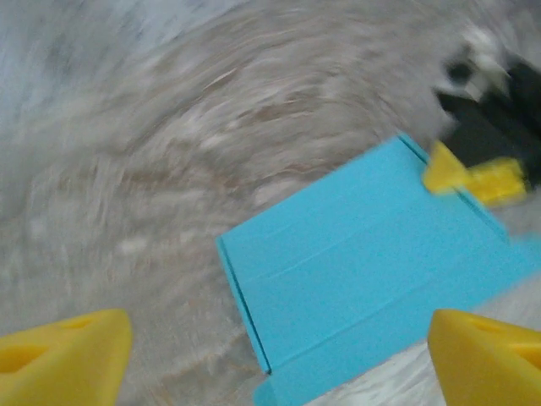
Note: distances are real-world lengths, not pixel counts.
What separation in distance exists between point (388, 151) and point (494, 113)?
0.294 feet

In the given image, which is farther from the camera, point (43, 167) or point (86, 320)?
point (43, 167)

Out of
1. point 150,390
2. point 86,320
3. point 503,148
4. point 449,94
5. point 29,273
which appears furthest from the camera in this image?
point 29,273

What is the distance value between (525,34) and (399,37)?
0.178 meters

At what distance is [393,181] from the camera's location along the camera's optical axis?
0.950 ft

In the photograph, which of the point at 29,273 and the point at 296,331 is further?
the point at 29,273

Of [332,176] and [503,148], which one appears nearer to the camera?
[503,148]

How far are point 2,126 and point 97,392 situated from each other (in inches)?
20.39

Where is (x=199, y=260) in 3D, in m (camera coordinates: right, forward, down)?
(-0.074, 0.330, 0.057)

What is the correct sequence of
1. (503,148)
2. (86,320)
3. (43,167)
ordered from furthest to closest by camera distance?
1. (43,167)
2. (503,148)
3. (86,320)

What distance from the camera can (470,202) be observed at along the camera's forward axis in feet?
0.830

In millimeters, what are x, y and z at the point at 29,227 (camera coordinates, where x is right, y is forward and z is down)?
(-270, 361, 27)

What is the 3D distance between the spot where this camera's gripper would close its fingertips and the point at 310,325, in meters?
0.161

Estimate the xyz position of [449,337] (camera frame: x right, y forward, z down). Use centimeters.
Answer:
(4.4, 8.3, 3.4)

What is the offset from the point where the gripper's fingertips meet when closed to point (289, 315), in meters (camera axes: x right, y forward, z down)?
(0.010, 0.158, 0.050)

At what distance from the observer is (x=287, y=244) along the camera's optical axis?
289 mm

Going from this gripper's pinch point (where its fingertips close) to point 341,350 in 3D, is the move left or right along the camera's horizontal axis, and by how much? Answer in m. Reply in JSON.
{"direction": "right", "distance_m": 0.044}

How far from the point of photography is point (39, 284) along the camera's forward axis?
327mm

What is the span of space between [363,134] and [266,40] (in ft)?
0.756

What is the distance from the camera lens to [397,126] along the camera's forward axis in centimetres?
40.2

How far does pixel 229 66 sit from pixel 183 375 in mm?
398

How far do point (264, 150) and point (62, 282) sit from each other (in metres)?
0.253

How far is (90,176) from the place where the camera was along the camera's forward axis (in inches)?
15.42

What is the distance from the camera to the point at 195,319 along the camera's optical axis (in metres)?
0.301

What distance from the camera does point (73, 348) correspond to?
0.227 feet

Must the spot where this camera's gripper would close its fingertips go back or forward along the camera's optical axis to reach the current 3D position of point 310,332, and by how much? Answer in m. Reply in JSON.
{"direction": "forward", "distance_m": 0.146}

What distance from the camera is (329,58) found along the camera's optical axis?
0.474 metres
